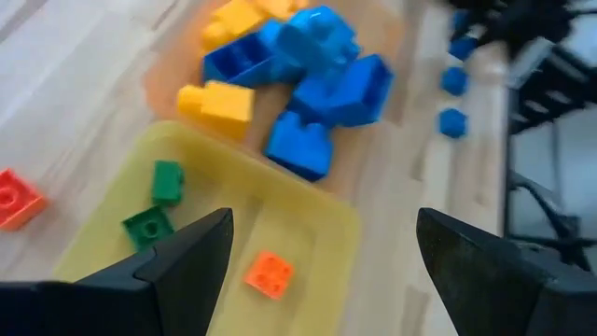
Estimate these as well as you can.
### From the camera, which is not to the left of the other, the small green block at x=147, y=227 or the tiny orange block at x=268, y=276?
the tiny orange block

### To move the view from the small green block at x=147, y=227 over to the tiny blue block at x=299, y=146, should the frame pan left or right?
right

